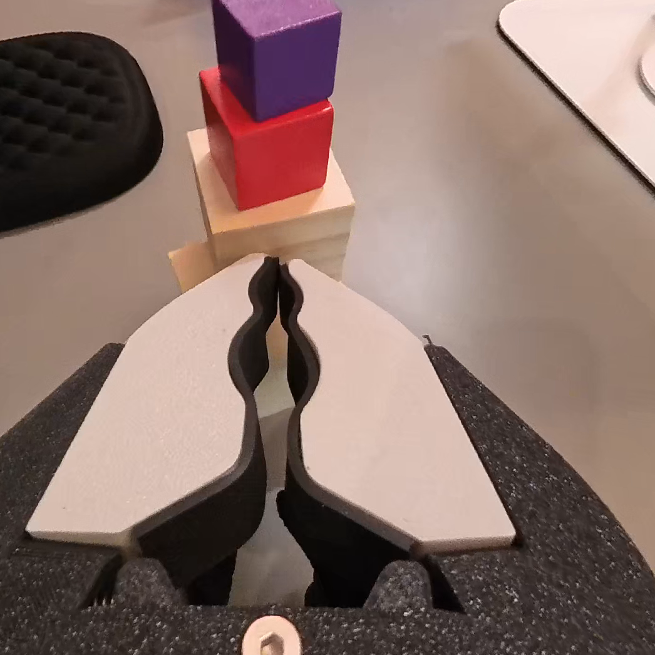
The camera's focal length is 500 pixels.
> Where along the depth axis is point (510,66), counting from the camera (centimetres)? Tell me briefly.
The camera is 30.8 centimeters from point (510,66).
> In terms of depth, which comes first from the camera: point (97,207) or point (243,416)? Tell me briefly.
Pretty sure it's point (243,416).
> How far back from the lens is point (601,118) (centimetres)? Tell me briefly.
28.5 centimeters.
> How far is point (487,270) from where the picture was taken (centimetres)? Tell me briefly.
About 23.7 centimeters.
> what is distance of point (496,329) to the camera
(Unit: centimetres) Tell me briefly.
Roughly 22.3 centimeters.
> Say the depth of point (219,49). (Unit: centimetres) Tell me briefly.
It's 10.6 centimeters away.
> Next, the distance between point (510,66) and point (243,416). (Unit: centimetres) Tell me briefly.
Approximately 31.1 centimeters.
